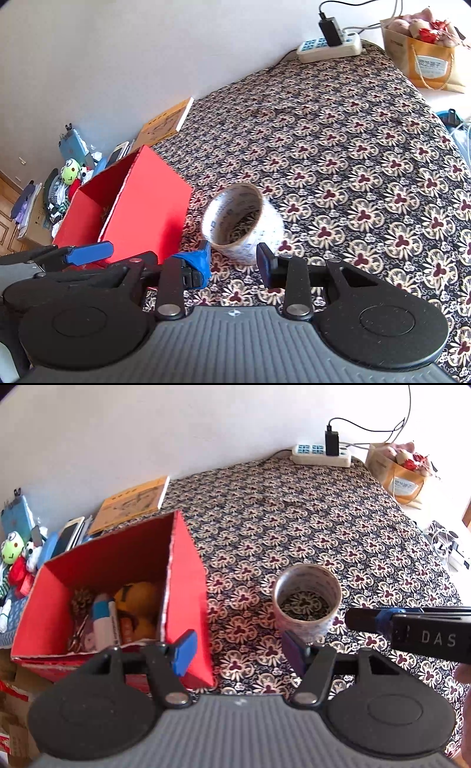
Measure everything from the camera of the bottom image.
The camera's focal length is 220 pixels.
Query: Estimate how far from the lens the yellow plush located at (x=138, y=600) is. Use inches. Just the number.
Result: 11.0
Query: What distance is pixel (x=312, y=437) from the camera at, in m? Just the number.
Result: 0.542
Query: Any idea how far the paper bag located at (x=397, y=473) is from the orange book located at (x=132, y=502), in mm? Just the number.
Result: 762
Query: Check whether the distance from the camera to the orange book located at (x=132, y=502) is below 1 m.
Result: yes
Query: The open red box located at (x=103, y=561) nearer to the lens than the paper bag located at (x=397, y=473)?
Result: yes
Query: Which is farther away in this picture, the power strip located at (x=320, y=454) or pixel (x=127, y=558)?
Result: power strip located at (x=320, y=454)
